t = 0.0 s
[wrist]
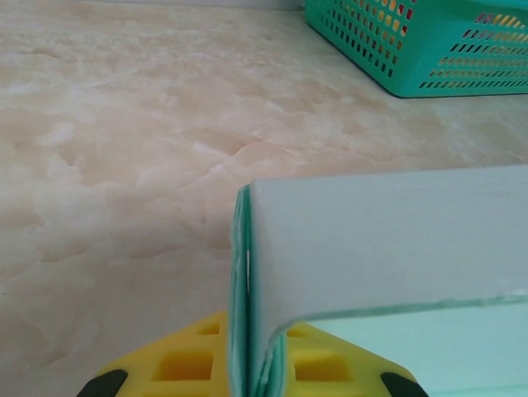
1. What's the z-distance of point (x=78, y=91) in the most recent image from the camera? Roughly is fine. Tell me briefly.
The depth is 10 inches.
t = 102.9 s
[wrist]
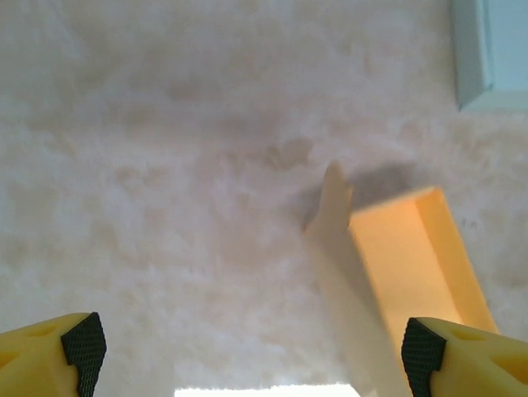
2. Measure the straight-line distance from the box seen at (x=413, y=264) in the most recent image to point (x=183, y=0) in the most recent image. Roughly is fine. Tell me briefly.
About 12 inches apart.
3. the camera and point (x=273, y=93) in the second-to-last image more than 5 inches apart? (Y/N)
Y.
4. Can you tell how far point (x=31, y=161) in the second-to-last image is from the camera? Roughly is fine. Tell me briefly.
That's 8 inches.
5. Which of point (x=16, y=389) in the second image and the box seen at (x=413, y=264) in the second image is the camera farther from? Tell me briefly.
The box seen at (x=413, y=264) in the second image is further away.
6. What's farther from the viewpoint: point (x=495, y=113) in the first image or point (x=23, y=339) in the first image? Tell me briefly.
Looks like point (x=495, y=113) in the first image.
